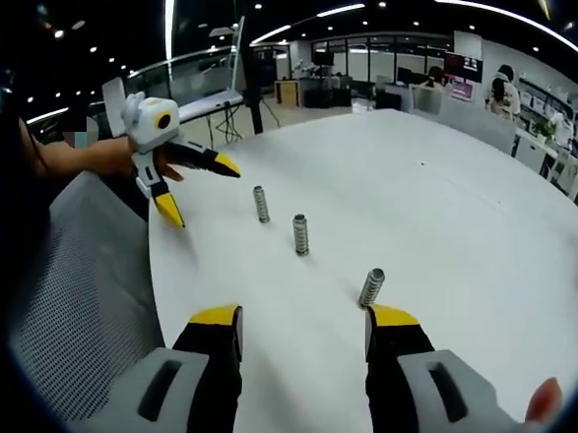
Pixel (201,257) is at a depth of 27 cm.
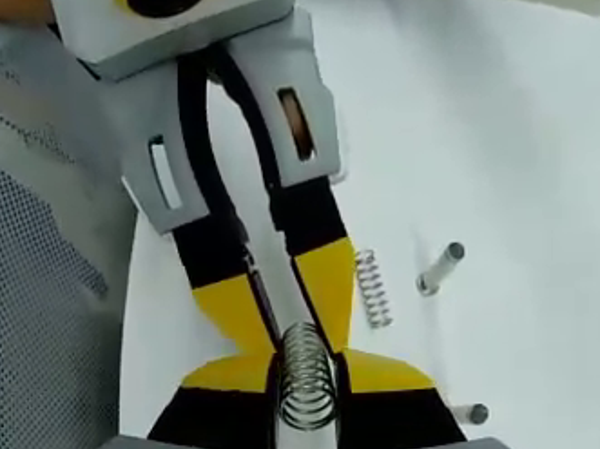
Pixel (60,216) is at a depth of 25 cm.
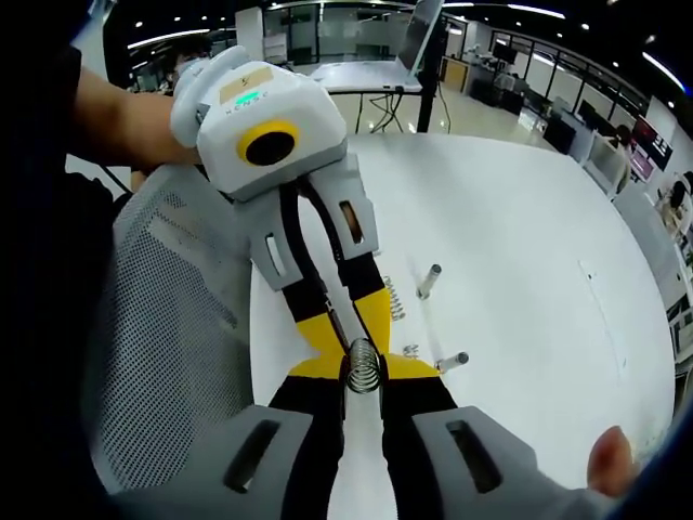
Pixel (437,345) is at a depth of 23 cm.
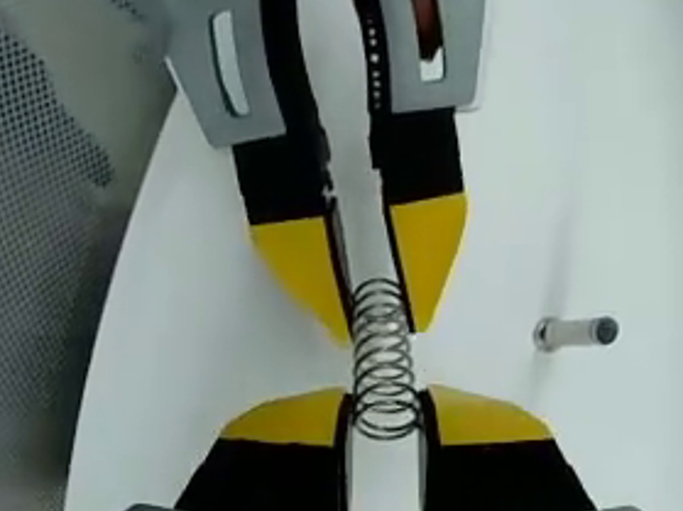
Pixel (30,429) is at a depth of 25 cm.
